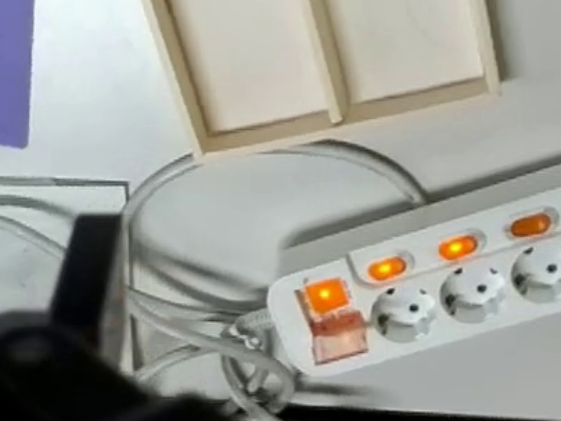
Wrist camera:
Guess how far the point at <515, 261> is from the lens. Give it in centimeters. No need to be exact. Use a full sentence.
Along the camera's viewing axis, the point at <515, 261> is 60 centimeters out.
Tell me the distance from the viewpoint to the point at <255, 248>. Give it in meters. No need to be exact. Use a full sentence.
The point at <255, 248> is at a depth of 0.66 meters.
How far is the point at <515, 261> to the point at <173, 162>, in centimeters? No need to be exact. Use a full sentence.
The distance from the point at <515, 261> to the point at <173, 162> is 21 centimeters.
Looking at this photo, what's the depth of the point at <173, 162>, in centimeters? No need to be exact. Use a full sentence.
In camera coordinates, the point at <173, 162> has a depth of 63 centimeters.
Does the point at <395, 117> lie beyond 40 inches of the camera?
no
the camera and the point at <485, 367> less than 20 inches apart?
no
